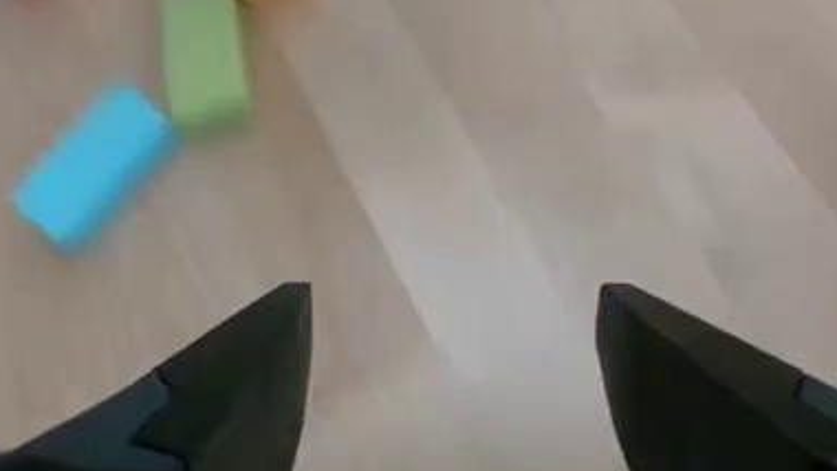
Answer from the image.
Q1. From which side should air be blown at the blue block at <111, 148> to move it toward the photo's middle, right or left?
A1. left

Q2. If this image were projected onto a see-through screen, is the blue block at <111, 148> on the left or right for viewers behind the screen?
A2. right

